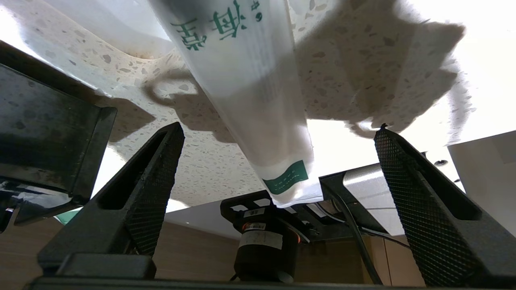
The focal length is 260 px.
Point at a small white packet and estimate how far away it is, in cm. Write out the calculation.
Pixel: (258, 100)
Edges: (213, 106), (294, 55)
Span in the image = sqrt((294 - 213)^2 + (106 - 55)^2) = 96 px
True span: about 3.6 cm
Distance from the camera = focal length * true span / span in the image = 260 * 3.6 / 96 = 9.8 cm
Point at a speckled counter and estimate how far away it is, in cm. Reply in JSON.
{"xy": [193, 168], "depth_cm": 18.8}
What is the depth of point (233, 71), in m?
0.084
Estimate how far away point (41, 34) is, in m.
0.095
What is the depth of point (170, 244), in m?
1.402
